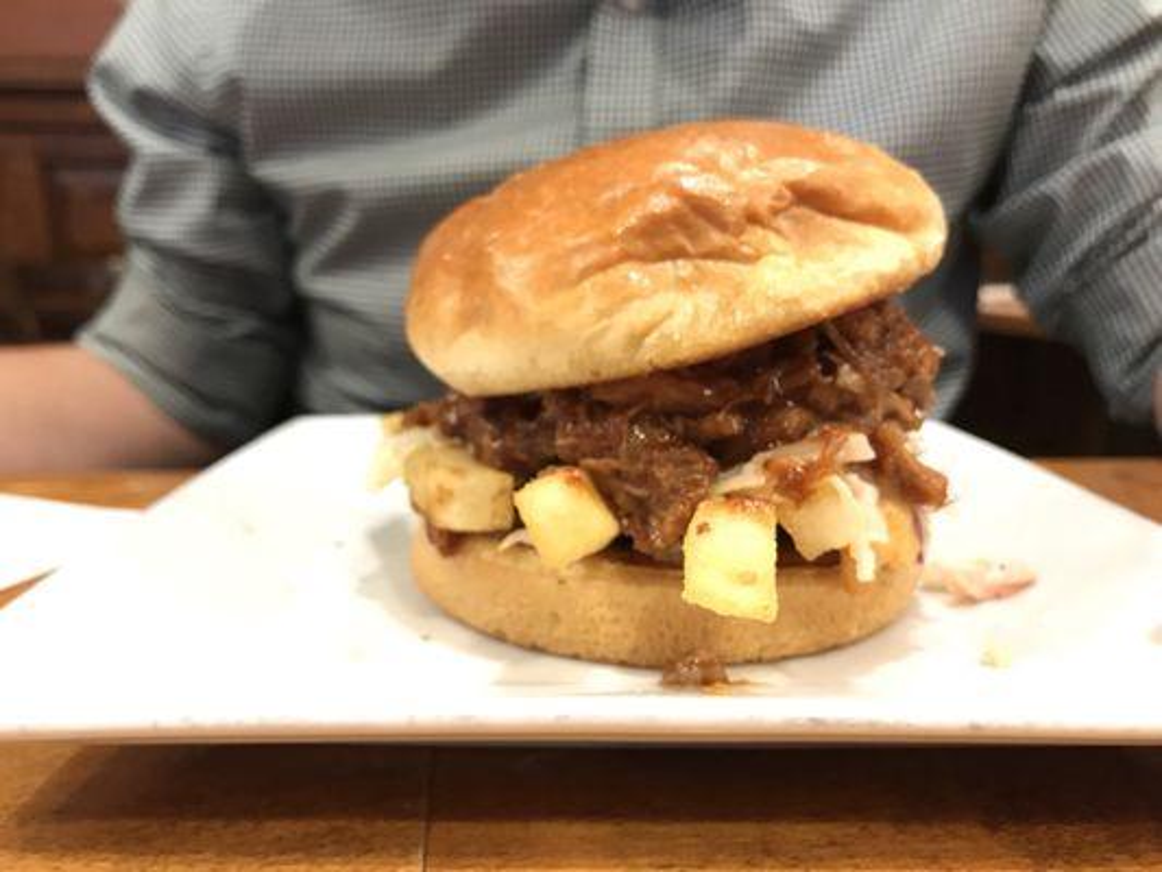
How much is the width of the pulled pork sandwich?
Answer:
Approximately 12.5 cm
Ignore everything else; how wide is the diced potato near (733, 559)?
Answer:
Approximately 1.8 cm
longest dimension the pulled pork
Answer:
Approximately 11.1 cm
